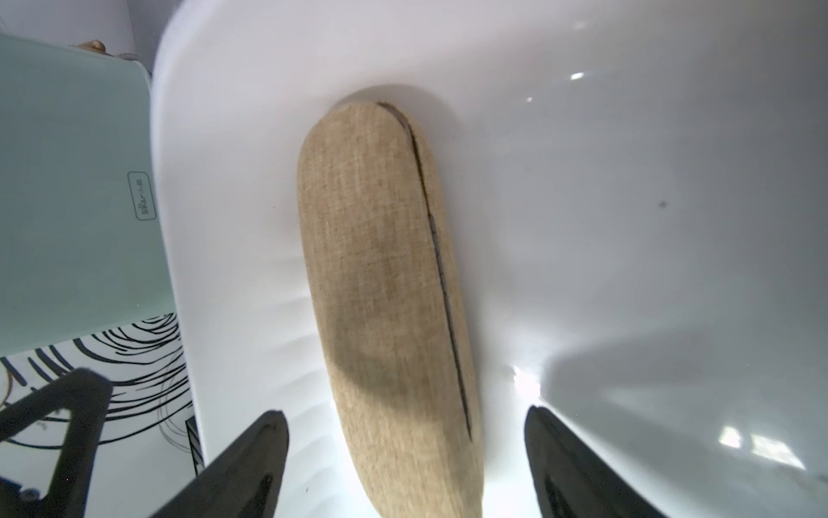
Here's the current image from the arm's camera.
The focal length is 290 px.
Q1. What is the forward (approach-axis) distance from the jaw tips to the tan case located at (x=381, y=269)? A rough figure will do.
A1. 2 centimetres in the pointing direction.

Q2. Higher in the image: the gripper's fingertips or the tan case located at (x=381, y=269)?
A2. In the image, the tan case located at (x=381, y=269) appears higher than the gripper's fingertips.

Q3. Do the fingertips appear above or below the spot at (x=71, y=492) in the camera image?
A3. In the camera image, the fingertips are above the spot at (x=71, y=492).

